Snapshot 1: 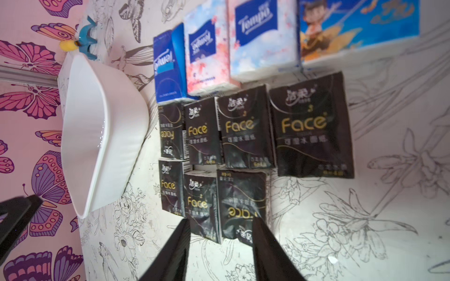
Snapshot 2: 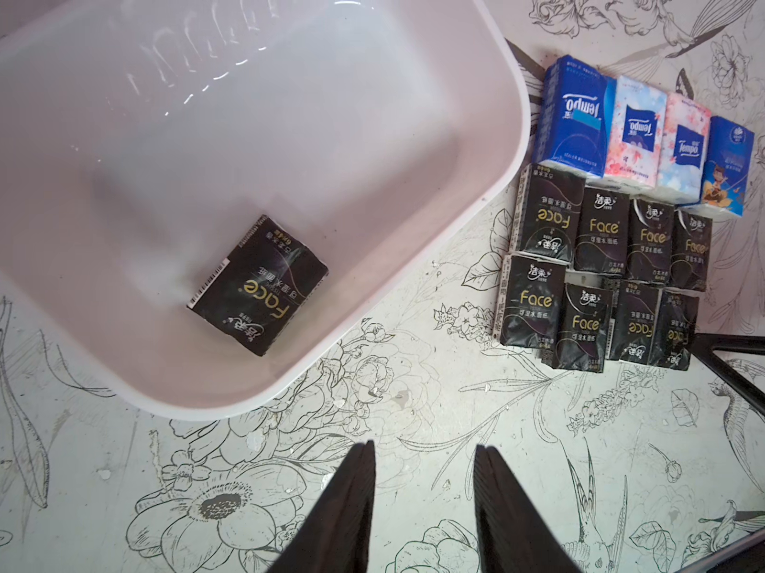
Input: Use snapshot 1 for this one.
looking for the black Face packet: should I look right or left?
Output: right
